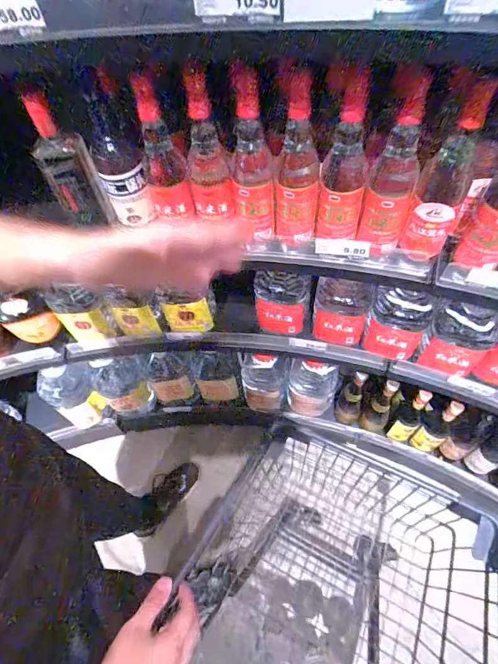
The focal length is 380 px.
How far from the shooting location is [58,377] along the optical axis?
1046 millimetres

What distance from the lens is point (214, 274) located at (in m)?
0.776

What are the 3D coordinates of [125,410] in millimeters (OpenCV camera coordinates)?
(-380, 241, 1171)

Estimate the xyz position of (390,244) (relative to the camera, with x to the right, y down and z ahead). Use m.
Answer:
(0.228, -0.141, 0.613)

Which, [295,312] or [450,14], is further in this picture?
[295,312]

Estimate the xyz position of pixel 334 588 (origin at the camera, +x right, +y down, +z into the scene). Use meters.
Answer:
(0.233, 0.702, 1.042)

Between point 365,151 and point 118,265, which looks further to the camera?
point 118,265

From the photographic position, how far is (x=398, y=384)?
93.4 cm

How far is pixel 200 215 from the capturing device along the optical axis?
657 mm

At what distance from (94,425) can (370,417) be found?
83.3 centimetres

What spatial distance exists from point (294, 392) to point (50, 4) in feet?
3.072

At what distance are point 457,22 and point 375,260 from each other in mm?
329

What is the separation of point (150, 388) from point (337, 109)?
2.917 feet

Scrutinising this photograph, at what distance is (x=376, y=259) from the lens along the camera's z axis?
645 mm

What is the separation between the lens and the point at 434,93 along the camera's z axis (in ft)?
1.458

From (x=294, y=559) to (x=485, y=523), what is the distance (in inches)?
29.14

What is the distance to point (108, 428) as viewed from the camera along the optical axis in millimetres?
1250

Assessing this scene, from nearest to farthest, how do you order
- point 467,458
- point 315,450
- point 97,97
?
point 97,97 < point 467,458 < point 315,450

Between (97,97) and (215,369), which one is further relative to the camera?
(215,369)

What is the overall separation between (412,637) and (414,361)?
0.512 meters

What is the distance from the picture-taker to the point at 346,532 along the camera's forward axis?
109.7 cm

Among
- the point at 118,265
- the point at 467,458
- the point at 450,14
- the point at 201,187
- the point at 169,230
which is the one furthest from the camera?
the point at 467,458

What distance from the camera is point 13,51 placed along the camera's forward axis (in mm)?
454
